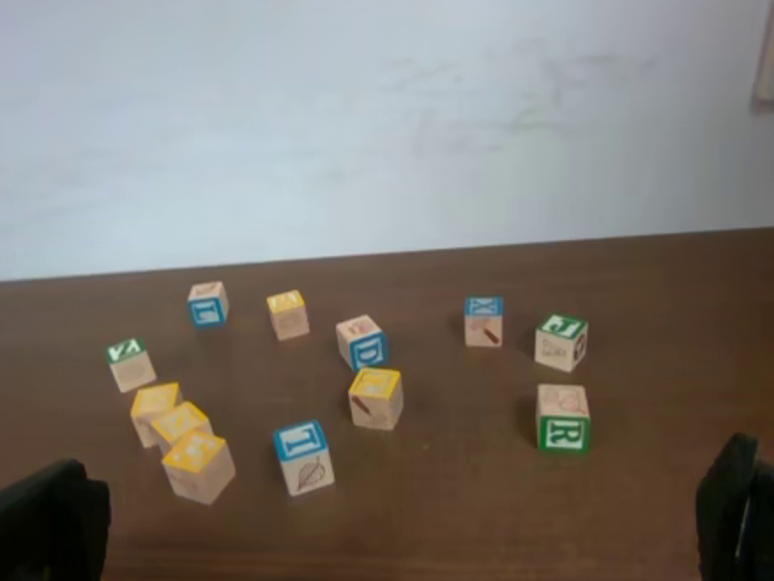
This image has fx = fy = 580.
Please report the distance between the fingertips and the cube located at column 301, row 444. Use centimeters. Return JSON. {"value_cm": 28.2}
